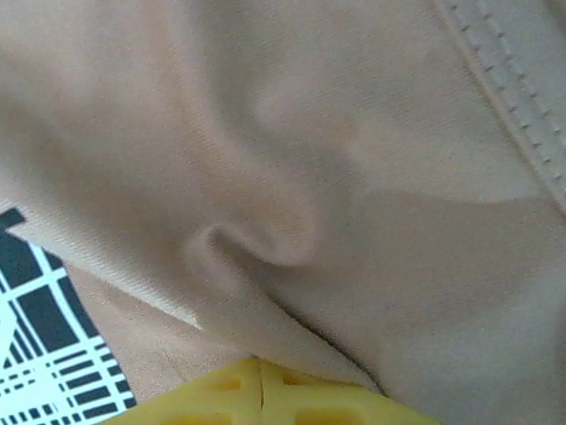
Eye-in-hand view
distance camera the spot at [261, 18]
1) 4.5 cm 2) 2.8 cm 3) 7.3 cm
3
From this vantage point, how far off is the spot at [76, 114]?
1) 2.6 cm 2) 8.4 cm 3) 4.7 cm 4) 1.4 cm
2
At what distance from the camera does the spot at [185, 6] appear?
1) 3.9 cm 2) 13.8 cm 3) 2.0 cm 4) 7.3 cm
4
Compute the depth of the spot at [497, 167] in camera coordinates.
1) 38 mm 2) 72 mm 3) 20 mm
2
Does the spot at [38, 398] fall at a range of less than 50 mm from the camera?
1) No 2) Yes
1
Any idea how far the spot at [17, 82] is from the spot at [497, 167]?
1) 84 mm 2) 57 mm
1
